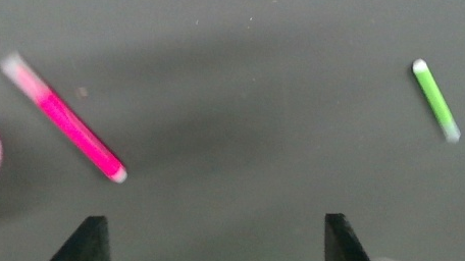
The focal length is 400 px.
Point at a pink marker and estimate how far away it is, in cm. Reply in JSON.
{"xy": [16, 68], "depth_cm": 29.8}
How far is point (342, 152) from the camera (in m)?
0.446
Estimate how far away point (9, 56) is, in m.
0.294
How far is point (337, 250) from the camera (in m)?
0.130
